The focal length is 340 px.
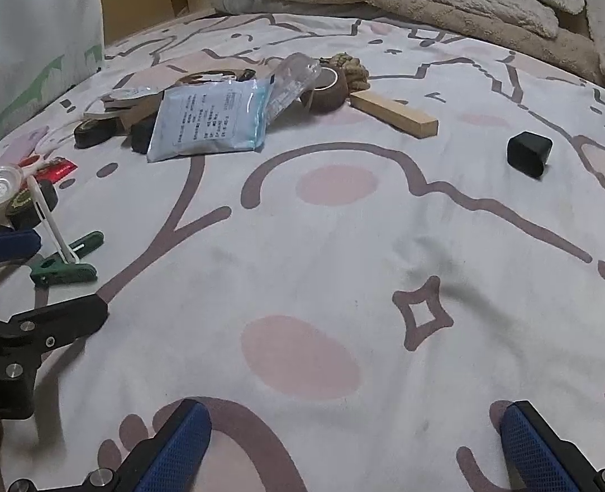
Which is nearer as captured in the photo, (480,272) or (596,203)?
(480,272)

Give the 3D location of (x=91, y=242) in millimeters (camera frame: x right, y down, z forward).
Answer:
(-125, -8, 177)

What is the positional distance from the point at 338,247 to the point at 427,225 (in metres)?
0.045

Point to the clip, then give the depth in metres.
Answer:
[67, 264], 0.159 metres

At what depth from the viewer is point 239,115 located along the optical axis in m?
0.239

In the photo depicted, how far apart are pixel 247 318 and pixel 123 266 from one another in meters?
0.082

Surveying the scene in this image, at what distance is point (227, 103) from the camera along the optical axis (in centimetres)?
24.2

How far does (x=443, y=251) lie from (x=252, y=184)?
11.4 centimetres

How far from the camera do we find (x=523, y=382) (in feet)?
0.317

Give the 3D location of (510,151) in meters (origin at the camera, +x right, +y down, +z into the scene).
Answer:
(0.135, -0.070, 0.197)

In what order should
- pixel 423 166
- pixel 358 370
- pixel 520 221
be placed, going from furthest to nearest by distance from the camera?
pixel 423 166 > pixel 520 221 > pixel 358 370

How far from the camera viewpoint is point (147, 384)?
0.113 m

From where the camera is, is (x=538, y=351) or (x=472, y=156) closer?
(x=538, y=351)

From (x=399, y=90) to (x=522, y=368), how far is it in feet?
0.935

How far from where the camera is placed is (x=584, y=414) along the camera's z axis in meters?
0.082

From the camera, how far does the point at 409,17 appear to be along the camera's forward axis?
0.590m

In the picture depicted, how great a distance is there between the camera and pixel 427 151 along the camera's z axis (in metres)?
0.210

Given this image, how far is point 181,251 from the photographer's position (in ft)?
0.539
